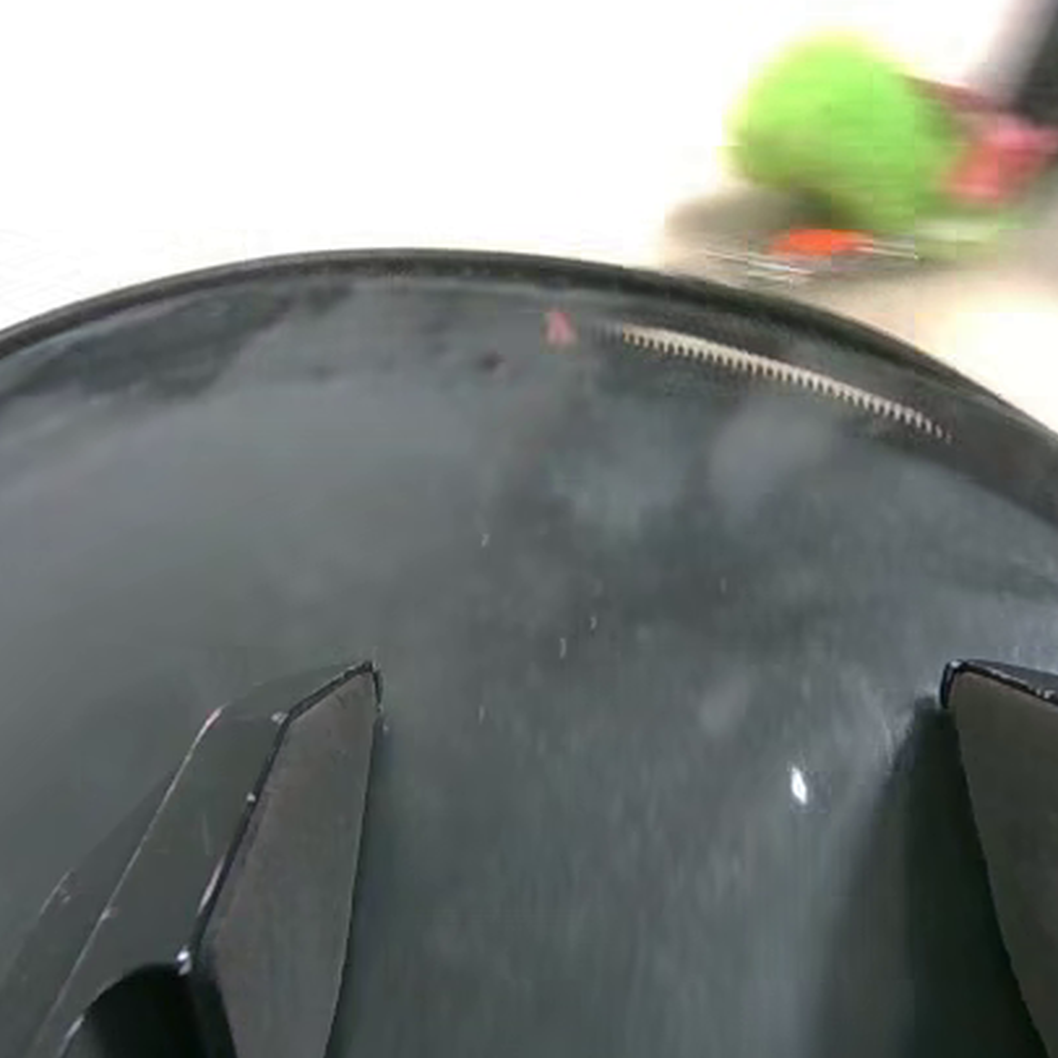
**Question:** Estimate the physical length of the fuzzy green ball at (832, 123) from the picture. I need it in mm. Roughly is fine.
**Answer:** 34

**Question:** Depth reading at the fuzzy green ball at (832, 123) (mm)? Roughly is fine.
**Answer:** 161

